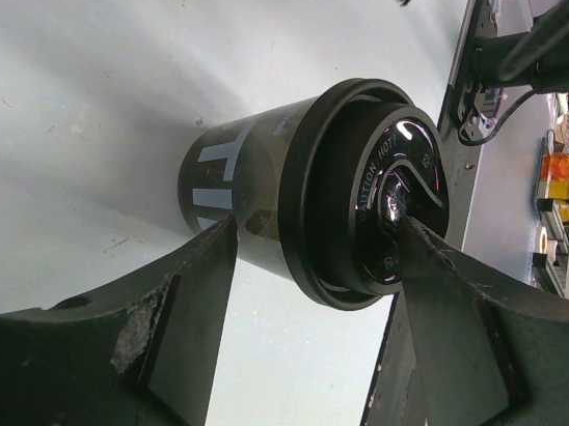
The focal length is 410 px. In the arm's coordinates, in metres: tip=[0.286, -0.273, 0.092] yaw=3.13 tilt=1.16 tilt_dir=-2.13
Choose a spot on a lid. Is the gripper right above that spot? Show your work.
Lid: pixel (385, 167)
Going straight down, the gripper lands at: (315, 228)
Gap right in the image ≈ 0.009 m
Gap up in the image ≈ 0.021 m
Image right, in the arm's axes = (cos(yaw), sin(yaw)) = (cos(3.13), sin(3.13)) = (-1.000, 0.012)
Image up, in the arm's axes = (-sin(yaw), cos(yaw)) = (-0.012, -1.000)
Move = gap right * image right + gap up * image up = 0.009 * (-1.000, 0.012) + 0.021 * (-0.012, -1.000) = (-0.009, -0.021) m
Target = tip + move = (0.286, -0.273) + (-0.009, -0.021) = (0.277, -0.294) m
Distance to move = sqrt((-0.009)^2 + (-0.021)^2) = 0.023 m
Lined up (within 0.02 m)? 0.023 >= 0.02, so no
